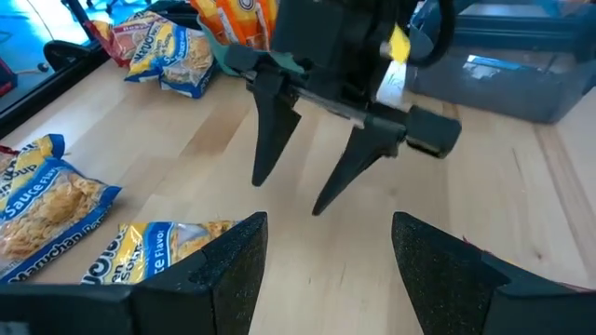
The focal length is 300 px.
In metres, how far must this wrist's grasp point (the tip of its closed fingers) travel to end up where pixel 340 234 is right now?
0.155

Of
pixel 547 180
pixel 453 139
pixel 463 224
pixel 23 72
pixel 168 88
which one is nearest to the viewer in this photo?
pixel 453 139

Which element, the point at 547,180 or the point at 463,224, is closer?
the point at 463,224

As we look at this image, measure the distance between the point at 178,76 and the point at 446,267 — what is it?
0.404 meters

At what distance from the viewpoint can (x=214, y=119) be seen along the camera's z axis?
1.233 feet

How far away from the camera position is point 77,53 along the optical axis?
465mm

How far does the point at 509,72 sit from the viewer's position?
0.314 m

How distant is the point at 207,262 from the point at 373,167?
0.259m

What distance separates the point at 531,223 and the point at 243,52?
0.911 feet

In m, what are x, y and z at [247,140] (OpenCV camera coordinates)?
(-0.061, -0.034, 0.346)

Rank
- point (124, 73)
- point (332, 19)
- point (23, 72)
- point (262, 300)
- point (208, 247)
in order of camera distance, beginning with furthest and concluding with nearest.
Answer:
point (23, 72) → point (124, 73) → point (262, 300) → point (332, 19) → point (208, 247)

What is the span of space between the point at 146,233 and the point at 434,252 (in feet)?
0.732

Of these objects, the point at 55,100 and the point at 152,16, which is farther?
the point at 152,16

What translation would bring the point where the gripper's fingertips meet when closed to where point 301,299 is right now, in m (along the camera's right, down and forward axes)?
(-0.010, 0.077, 0.114)

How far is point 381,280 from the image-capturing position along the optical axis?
230mm

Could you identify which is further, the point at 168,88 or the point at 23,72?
the point at 23,72

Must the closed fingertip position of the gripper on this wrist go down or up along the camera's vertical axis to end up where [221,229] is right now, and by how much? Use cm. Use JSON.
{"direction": "down", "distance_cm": 2.7}

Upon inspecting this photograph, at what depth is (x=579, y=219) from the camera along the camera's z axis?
256 mm

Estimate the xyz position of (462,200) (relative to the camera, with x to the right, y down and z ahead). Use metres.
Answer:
(0.148, 0.027, 0.275)

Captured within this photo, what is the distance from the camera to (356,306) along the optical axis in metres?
0.218

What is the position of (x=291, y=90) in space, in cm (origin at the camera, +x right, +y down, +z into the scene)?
(-0.8, -6.2, 23.6)

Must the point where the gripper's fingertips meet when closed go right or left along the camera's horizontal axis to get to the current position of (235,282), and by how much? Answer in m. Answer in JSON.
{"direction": "left", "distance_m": 0.026}

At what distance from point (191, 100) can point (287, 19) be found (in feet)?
0.921

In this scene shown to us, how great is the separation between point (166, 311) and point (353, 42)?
0.492 feet

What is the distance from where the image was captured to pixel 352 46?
0.158 metres

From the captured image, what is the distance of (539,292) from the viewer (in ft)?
0.178

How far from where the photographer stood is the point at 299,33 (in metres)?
0.162
